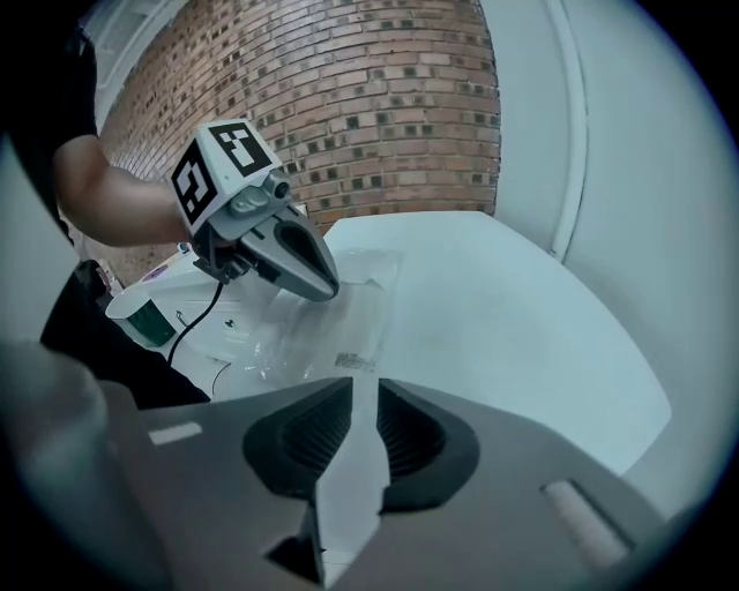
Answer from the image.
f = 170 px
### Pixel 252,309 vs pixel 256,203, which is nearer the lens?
Pixel 256,203 is nearer the lens.

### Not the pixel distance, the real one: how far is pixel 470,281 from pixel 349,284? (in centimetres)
Roughly 20.5 cm.

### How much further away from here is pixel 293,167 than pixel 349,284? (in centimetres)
Depth difference is 33.0 cm.

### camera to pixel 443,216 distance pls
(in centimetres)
It's about 58.0 cm away.

